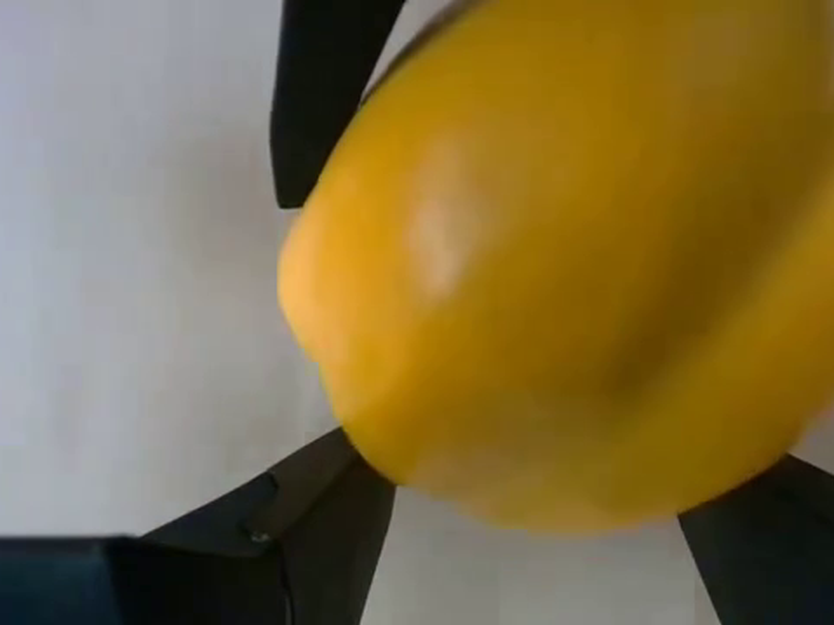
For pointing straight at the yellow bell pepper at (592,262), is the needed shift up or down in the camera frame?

Direction: up.

